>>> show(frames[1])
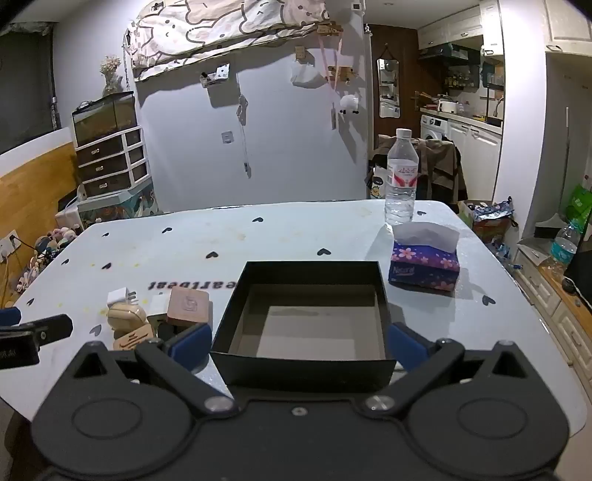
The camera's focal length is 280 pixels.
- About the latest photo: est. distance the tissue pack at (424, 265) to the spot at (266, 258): 28.3 centimeters.
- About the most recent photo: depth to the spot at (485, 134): 152.9 centimeters.
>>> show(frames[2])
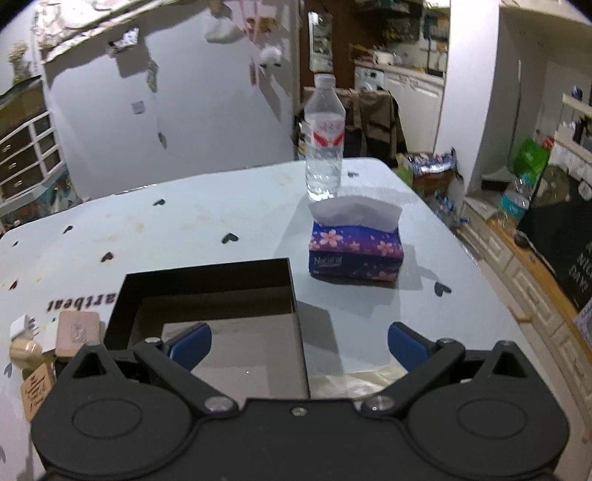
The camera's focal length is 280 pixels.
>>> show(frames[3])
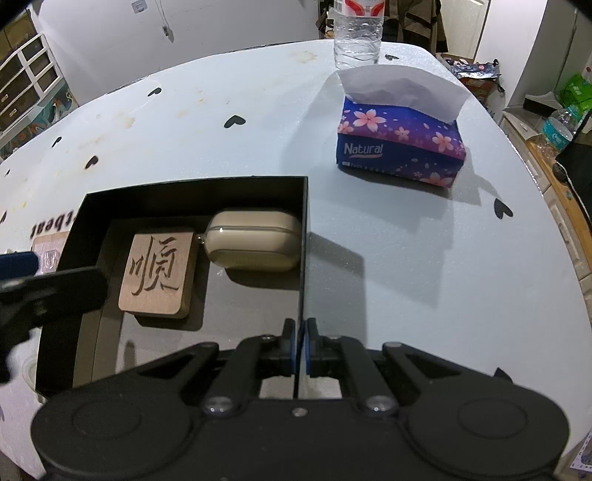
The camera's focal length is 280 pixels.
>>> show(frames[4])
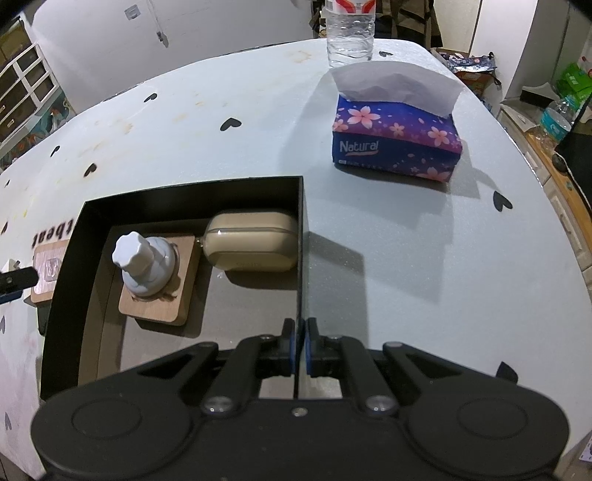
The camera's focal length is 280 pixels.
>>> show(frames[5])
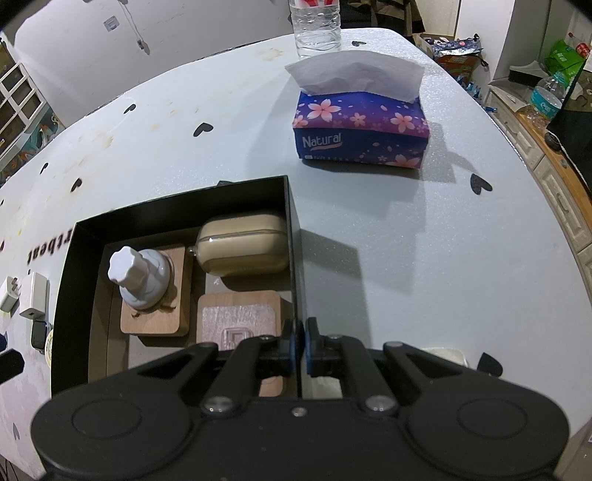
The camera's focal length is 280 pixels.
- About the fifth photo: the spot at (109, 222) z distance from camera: 17.8 centimeters.
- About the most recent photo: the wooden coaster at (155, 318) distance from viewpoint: 18.3 centimeters.
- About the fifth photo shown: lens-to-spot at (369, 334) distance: 18.3 centimeters.
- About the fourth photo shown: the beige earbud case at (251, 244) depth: 17.8 centimeters.
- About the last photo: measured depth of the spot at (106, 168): 30.2 centimeters.
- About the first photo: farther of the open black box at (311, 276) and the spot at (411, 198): The spot at (411, 198).
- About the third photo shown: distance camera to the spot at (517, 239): 20.8 centimeters.
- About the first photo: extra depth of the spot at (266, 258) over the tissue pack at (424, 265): 13.0 centimeters.
